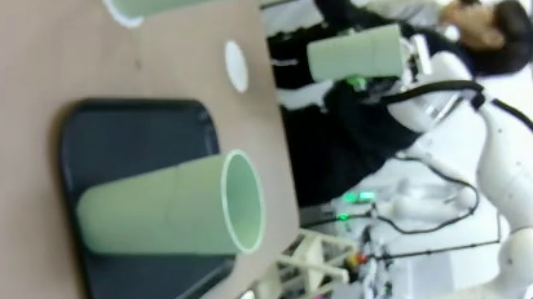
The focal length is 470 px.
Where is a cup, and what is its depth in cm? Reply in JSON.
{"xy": [202, 205], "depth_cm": 36.3}
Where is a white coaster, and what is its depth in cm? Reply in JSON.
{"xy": [233, 56], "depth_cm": 86.1}
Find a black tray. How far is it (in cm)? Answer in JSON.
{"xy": [113, 140], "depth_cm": 50.4}
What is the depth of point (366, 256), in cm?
259.5
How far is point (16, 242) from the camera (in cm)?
36.5
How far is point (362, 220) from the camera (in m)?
2.436
